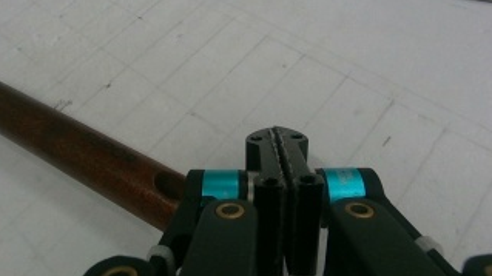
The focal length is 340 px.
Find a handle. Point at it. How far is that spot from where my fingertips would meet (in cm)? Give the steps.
Where the fingertips would meet: at (265, 164), depth: about 11.2 cm
Handle: at (57, 148), depth: about 11.2 cm
Forward = object depth - fingertip depth = 11.2 - 11.2 = 0.0 cm
Right of the fingertips: about -7.0 cm
Down from the fingertips: about -0.5 cm
Distance = sqrt(forward^2 + right^2 + down^2) = sqrt(0.0^2 + (-7.0)^2 + (-0.5)^2) = 7.0 cm
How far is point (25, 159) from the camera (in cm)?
12.7
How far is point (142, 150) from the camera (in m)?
0.124
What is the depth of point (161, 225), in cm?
9.1
